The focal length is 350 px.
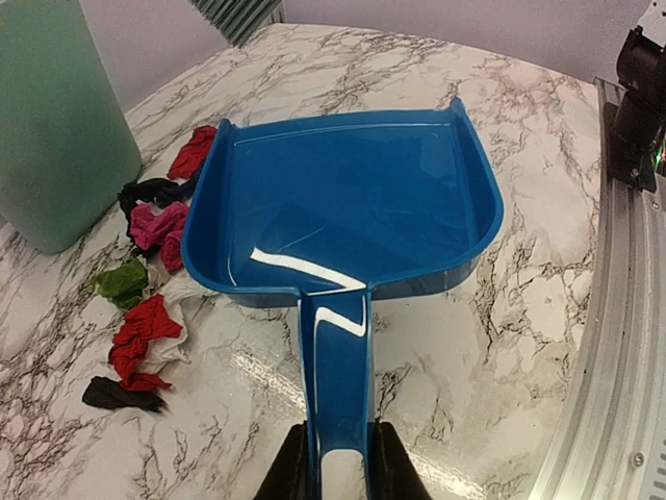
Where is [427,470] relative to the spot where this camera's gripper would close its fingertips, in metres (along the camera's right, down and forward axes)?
(0.052, 0.075, 0.088)

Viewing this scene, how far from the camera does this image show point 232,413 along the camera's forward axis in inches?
8.37

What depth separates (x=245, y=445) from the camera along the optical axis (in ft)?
0.653

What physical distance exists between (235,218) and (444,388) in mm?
165

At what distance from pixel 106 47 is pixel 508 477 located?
2.501 ft

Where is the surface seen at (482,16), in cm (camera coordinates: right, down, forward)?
(25.3, -42.7, 48.8)

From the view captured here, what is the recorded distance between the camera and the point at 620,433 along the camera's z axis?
0.554 feet

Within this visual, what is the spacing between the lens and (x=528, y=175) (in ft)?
1.037

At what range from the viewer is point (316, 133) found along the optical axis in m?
0.163

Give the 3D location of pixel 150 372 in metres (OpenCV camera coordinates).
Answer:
(-0.138, 0.084, 0.221)

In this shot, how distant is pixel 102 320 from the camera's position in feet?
0.865

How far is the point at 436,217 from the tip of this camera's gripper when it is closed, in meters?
0.090

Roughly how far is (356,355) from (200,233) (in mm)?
78

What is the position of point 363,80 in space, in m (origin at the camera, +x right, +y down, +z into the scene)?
(0.034, -0.249, 0.455)

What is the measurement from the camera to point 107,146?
31.4cm

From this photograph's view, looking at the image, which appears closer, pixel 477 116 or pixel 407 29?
pixel 477 116

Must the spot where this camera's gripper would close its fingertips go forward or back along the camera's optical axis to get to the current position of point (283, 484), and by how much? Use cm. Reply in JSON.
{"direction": "back", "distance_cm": 3.0}

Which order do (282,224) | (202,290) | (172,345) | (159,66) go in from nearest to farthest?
1. (282,224)
2. (172,345)
3. (202,290)
4. (159,66)

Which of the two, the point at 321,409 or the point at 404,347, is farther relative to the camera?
the point at 404,347

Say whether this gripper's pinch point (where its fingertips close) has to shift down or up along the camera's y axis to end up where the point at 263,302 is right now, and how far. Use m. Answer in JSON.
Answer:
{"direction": "up", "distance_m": 0.039}

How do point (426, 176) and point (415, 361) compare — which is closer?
point (426, 176)

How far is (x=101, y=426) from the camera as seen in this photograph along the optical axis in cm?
20.7

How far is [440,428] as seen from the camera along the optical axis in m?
0.195

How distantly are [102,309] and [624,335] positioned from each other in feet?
1.467

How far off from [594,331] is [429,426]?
149mm

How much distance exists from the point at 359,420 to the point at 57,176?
1.197 feet

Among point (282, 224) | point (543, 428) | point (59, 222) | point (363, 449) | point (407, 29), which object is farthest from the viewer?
point (407, 29)
